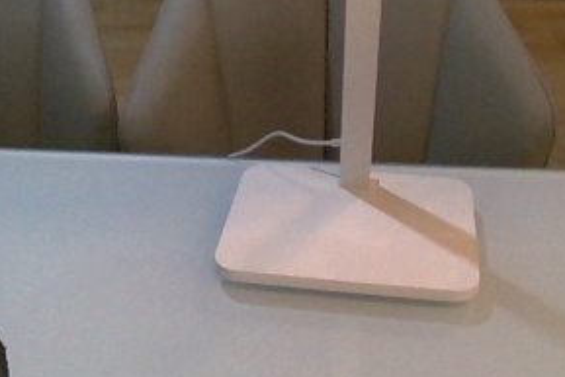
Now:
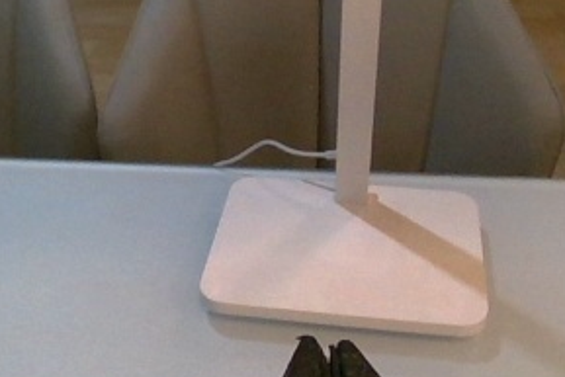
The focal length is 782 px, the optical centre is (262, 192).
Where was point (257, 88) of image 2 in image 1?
[266, 91]
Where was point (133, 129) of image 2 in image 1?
[152, 125]
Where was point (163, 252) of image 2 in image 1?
[179, 232]
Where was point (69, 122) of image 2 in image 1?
[91, 119]
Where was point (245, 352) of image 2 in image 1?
[255, 316]
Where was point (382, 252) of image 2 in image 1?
[383, 229]
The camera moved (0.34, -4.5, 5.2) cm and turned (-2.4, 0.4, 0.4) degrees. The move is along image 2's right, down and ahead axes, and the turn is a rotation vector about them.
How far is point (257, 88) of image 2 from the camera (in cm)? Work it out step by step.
Match in image 1: (266, 91)
Lens distortion: small
Corrected for the turn = (266, 91) rotated by (2.4, -0.4, -0.4) degrees = (260, 57)
Disparity in y = 57 - 88 = -31 px
Pixels from centre = 57 - 192 = -135 px
Depth = (focal length · move down - pixels from centre · move ahead) / disparity = (782 · (-4.5) - (-135) · 5.2) / (-31) = (-3519 - (-702)) / (-31) = -2817 / (-31) = 90.9 cm
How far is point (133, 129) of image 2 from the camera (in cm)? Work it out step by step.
Match in image 1: (152, 125)
Lens distortion: small
Corrected for the turn = (152, 125) rotated by (2.4, -0.4, -0.4) degrees = (145, 93)
Disparity in y = 93 - 129 = -36 px
Pixels from centre = 93 - 192 = -99 px
Depth = (focal length · move down - pixels from centre · move ahead) / disparity = (782 · (-4.5) - (-99) · 5.2) / (-36) = (-3519 - (-514.8)) / (-36) = -3004.2 / (-36) = 83.4 cm
